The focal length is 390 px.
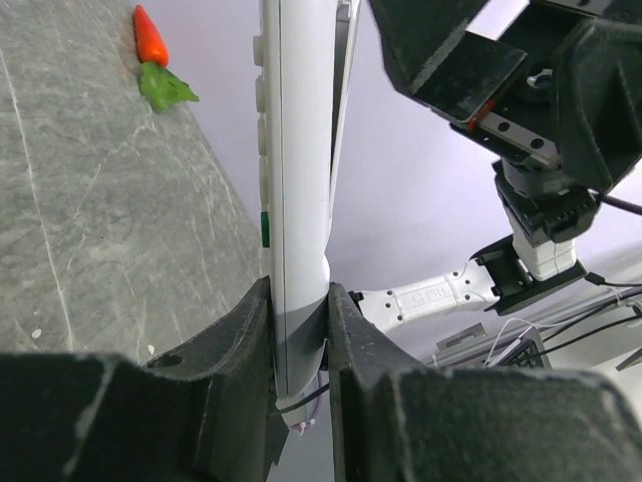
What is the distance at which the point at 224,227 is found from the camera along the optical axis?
0.635 m

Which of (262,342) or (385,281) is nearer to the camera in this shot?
(262,342)

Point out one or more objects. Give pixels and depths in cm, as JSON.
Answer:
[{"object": "remote control", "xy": [296, 152], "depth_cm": 10.0}]

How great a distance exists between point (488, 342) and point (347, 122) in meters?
0.513

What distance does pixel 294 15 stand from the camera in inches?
3.41

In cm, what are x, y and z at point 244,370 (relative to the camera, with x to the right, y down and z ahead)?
(-1.5, 2.5, 7.7)

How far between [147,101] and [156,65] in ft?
0.220

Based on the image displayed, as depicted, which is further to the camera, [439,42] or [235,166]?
[235,166]

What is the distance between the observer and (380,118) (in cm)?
73.4

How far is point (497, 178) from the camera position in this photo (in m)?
0.358

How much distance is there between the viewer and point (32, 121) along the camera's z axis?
35.9 centimetres

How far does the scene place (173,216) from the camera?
506 mm

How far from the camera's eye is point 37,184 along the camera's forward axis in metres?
0.330

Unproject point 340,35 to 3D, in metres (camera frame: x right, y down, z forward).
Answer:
(0.006, -0.055, 0.103)

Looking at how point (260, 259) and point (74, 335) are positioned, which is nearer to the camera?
point (74, 335)

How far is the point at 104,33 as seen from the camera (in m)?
0.567

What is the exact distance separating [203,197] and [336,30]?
1.785 ft

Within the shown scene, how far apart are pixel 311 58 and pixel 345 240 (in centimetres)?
70.3
